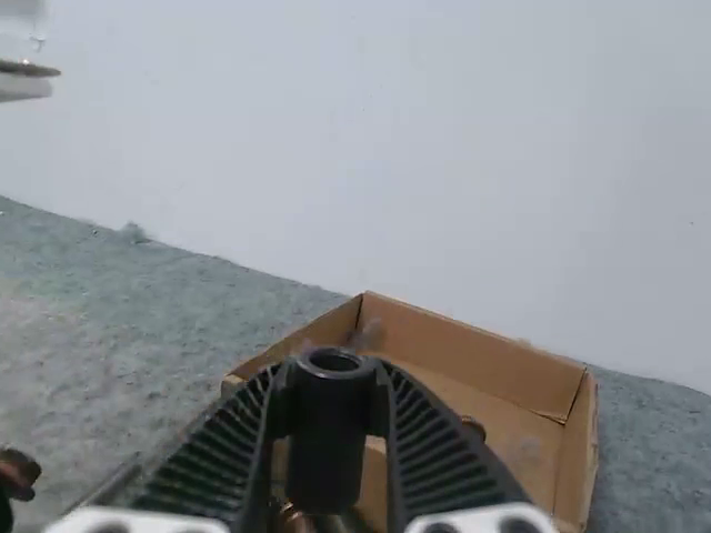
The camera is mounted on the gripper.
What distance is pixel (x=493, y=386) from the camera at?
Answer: Roughly 33.9 centimetres.
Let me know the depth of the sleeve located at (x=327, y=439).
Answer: Its depth is about 11.5 centimetres.
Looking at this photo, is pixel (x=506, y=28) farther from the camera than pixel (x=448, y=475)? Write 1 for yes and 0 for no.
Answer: 1
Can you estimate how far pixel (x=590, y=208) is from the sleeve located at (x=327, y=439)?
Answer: Close to 35.3 centimetres.
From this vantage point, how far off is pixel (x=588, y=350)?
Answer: Its depth is about 42.9 centimetres.
